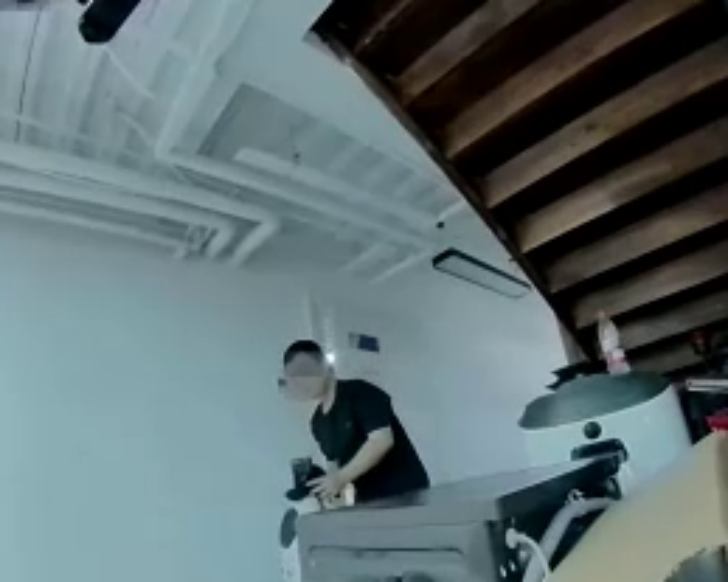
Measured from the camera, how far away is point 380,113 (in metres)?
1.81

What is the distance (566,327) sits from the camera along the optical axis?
2.10 m

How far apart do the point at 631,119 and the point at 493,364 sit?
2.48 meters

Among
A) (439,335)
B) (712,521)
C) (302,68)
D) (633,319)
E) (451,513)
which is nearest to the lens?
(712,521)

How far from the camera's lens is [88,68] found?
1.62 m

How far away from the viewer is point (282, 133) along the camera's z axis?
2.19 metres

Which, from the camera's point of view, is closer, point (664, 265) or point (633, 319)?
point (664, 265)

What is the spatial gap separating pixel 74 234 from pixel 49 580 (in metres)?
1.68

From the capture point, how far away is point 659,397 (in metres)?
1.04

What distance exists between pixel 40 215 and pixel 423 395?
99.30 inches

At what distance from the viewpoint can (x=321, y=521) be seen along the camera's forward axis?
0.75 metres

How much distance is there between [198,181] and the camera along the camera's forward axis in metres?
2.17

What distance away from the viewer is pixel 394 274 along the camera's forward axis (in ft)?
10.18

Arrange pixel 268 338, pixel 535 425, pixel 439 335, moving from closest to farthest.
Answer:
pixel 535 425 → pixel 268 338 → pixel 439 335

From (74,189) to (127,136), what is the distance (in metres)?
0.39

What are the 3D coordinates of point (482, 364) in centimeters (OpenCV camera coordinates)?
(98.5, 59.9, 341.4)

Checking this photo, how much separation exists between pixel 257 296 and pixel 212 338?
15.63 inches

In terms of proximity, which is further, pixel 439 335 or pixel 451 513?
pixel 439 335

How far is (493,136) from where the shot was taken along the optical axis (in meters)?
1.64

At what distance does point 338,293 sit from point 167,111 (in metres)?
1.53

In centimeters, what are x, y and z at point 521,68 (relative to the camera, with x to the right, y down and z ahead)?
(57.6, -86.7, 150.7)

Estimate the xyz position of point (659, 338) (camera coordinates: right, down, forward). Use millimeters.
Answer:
(1584, 214, 1962)

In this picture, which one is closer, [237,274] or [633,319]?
[633,319]
